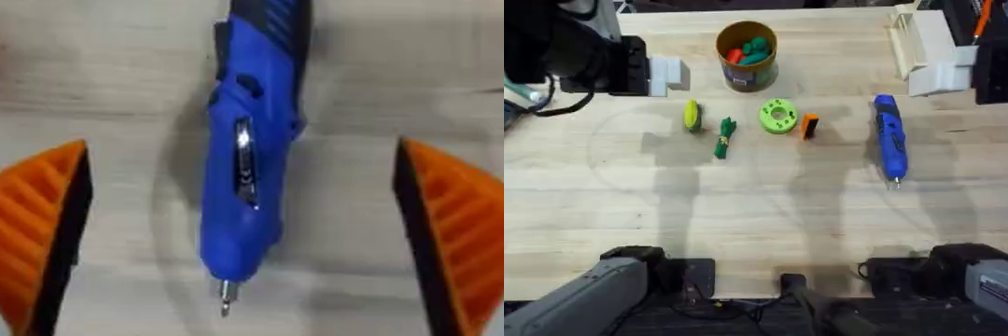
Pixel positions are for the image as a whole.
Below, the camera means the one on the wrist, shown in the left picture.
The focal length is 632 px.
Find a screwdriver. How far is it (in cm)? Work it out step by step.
Pixel: (249, 117)
Endpoints: (210, 119), (301, 126)
Span in the image = sqrt((301 - 210)^2 + (126 - 119)^2) = 91 px
Physical span: about 5.3 cm
Depth = focal length * physical span / span in the image = 632 * 5.3 / 91 = 36.8 cm
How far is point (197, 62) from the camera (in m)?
0.39
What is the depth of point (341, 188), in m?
0.40
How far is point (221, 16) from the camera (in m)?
0.39
